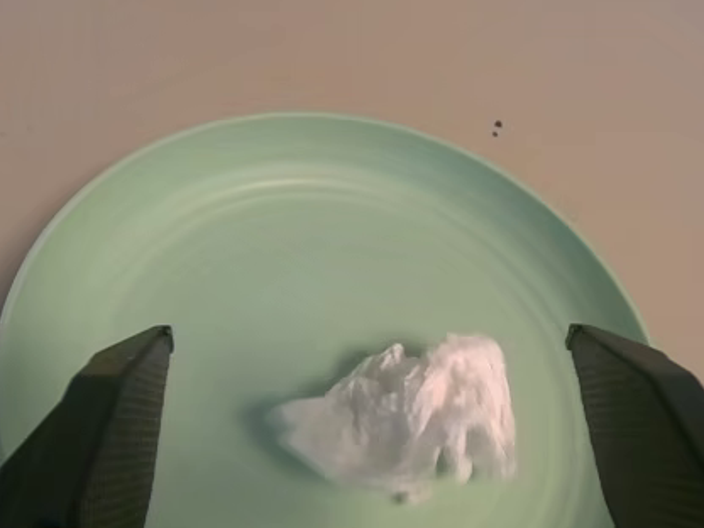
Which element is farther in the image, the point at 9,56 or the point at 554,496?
the point at 9,56

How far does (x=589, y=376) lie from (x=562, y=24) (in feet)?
1.005

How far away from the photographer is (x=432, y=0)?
1.183 ft

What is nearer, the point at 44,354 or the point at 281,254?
the point at 44,354

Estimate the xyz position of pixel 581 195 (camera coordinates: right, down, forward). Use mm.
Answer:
(101, -30, 303)

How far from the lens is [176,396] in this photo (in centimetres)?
19.3

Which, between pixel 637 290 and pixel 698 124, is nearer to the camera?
pixel 637 290

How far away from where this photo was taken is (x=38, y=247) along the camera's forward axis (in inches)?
7.28

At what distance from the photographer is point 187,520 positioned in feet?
0.569

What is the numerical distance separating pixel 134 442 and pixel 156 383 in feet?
0.051

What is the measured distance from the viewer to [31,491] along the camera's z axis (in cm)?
7.6

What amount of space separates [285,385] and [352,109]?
142 millimetres

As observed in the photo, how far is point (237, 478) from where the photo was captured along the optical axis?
0.609 feet

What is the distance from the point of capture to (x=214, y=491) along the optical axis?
181 mm

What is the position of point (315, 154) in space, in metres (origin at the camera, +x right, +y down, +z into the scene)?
(-0.014, -0.039, 0.245)

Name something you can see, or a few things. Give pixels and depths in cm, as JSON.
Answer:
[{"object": "crumpled white tissue wad", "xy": [408, 412], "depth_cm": 19.1}, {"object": "pale green round plate", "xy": [124, 312], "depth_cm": 20.0}]

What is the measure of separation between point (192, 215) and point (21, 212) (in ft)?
0.203

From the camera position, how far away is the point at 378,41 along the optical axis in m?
0.331
